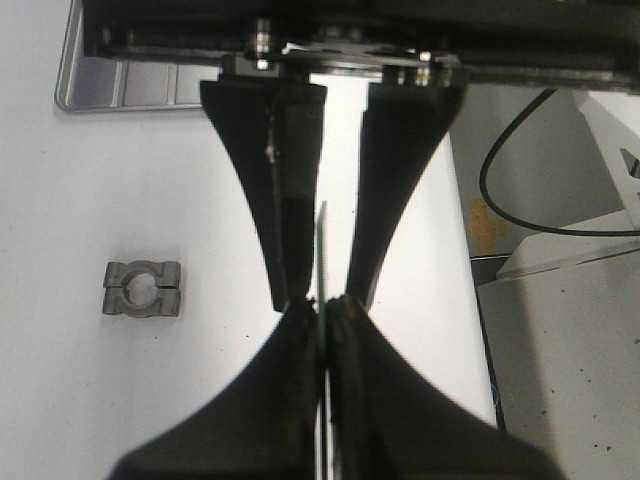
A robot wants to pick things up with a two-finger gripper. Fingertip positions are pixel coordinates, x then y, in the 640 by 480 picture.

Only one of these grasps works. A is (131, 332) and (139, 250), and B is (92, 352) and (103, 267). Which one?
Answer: A

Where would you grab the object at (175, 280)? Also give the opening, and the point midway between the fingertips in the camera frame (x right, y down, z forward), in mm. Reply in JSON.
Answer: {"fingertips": [[139, 333], [150, 248]], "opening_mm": 63, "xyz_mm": [-128, 53, 359]}

